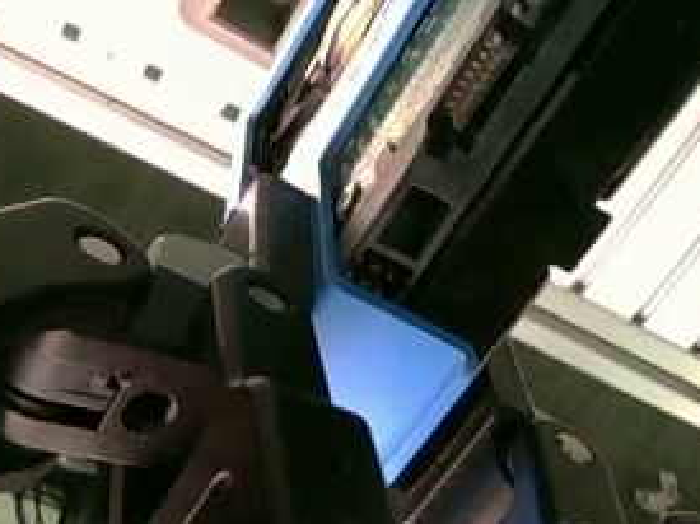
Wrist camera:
Between the spot at pixel (62, 352) and the spot at pixel (459, 293), the nearer to the camera turns out to be the spot at pixel (62, 352).
Between the spot at pixel (344, 461) and the spot at pixel (680, 176), the nearer to the camera turns out to be the spot at pixel (344, 461).
Between the spot at pixel (487, 179) and the spot at pixel (281, 29), the nearer to the camera turns out to be the spot at pixel (487, 179).
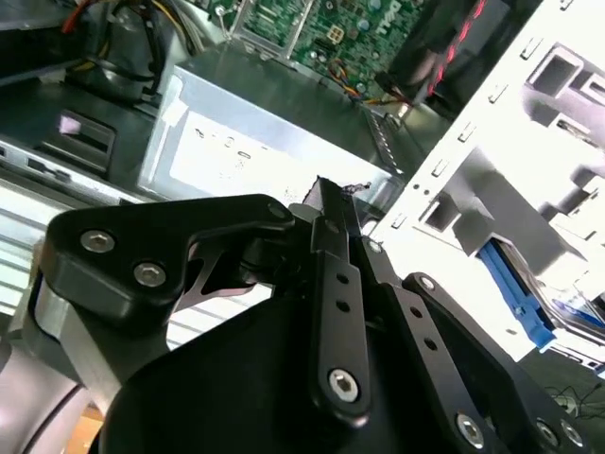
Between the spot at pixel (192, 249) and the spot at pixel (280, 240), the nearer to the camera turns out to be the spot at pixel (192, 249).
Between the spot at pixel (492, 71) and the spot at pixel (567, 275), the nearer to the camera turns out to be the spot at pixel (492, 71).
Between the spot at pixel (227, 51) and the spot at pixel (137, 306), the nearer to the camera turns out to be the spot at pixel (137, 306).
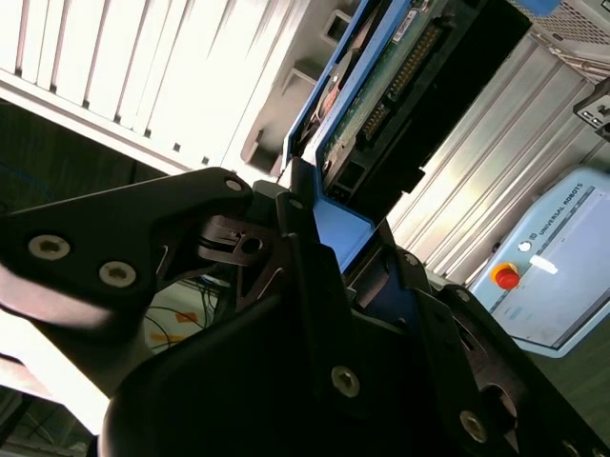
Between the spot at pixel (166, 201) and the spot at pixel (441, 246), the nearer to the camera turns out to be the spot at pixel (166, 201).
Between the spot at pixel (224, 250) and the spot at pixel (233, 40), the nearer to the camera turns out to be the spot at pixel (224, 250).
Between the spot at pixel (490, 100) and the spot at pixel (123, 272), the nearer to the camera turns out to be the spot at pixel (123, 272).
